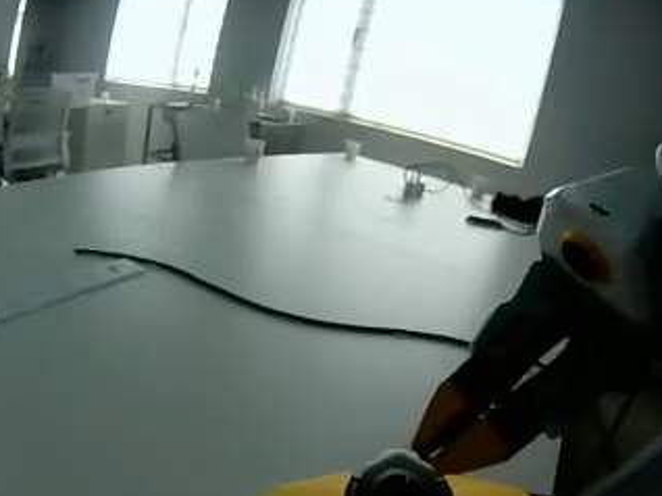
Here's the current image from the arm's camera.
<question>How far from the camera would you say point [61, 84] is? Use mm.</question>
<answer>2904 mm</answer>
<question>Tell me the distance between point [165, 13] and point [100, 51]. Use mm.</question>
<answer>1232 mm</answer>
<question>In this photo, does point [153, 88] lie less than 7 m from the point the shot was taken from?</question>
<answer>yes</answer>
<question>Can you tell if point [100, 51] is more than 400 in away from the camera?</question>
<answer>no</answer>
